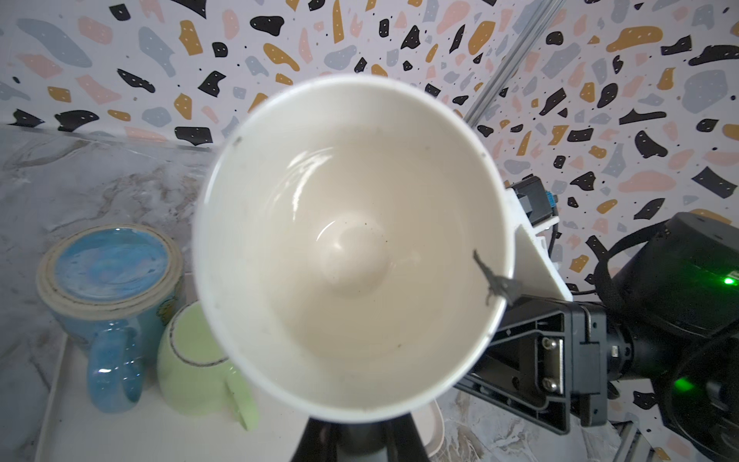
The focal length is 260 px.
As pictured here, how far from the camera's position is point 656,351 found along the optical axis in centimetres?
17.4

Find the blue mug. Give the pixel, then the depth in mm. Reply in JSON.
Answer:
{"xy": [112, 288], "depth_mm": 188}

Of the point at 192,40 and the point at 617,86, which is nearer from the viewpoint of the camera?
the point at 192,40

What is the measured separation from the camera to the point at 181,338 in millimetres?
198

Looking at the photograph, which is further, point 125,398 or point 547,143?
point 547,143

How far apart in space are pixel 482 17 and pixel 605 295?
59.8cm

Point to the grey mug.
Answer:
[352, 248]

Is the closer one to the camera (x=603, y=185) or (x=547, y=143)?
(x=603, y=185)

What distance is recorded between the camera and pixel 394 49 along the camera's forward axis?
0.517m

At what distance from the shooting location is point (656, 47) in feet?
1.583

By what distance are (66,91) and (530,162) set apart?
87.8cm

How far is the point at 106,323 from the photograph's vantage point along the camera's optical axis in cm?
18.3

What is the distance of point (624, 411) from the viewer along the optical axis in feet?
1.772

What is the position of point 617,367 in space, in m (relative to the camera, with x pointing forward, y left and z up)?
(0.172, -0.168, -0.079)

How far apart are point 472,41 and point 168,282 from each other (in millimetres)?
703

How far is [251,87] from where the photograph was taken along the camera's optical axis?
456 mm

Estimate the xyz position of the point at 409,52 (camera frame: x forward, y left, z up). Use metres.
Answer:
(0.536, -0.092, 0.364)

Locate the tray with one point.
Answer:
(51, 400)

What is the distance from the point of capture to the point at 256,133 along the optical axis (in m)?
0.066

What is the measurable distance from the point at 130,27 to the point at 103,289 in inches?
13.97
